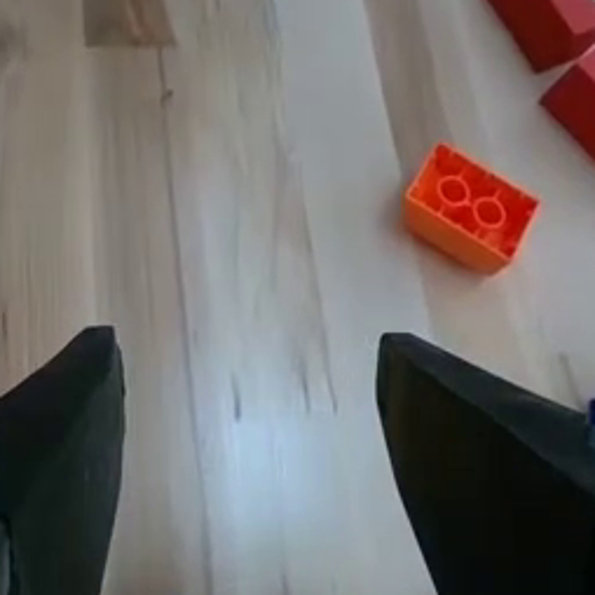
Question: Which vertical edge of the picture, right or left, is nearest to the orange block seen at column 469, row 211?
A) left
B) right
Answer: B) right

Question: Poking the orange block seen at column 469, row 211 so it moves toward the image's vertical centre line: left or right side?
A) left
B) right
Answer: B) right

